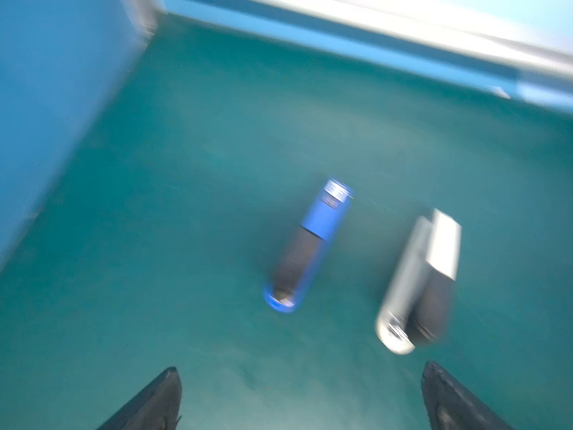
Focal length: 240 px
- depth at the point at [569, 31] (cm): 33
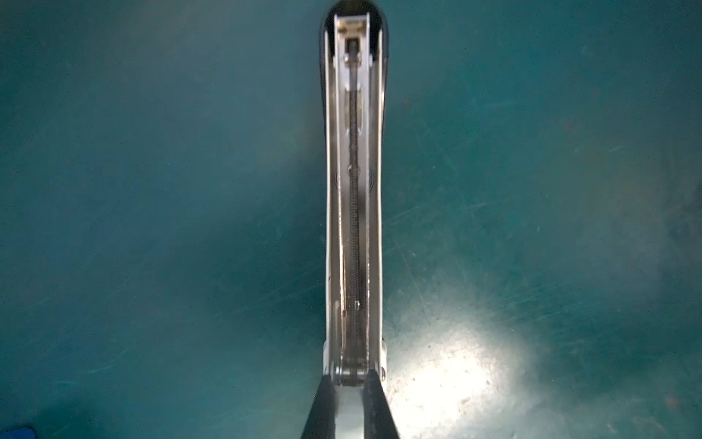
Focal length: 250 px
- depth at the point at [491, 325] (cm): 13
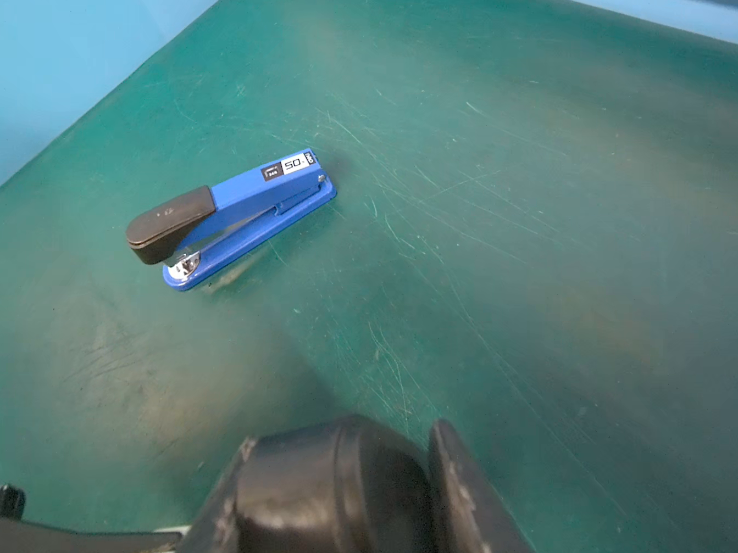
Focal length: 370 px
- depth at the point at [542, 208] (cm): 26
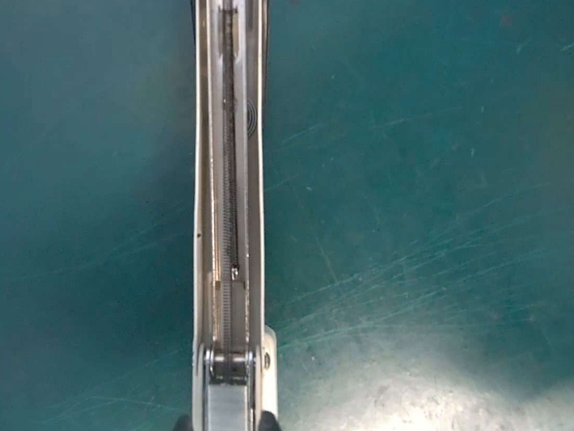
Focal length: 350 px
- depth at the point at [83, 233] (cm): 14
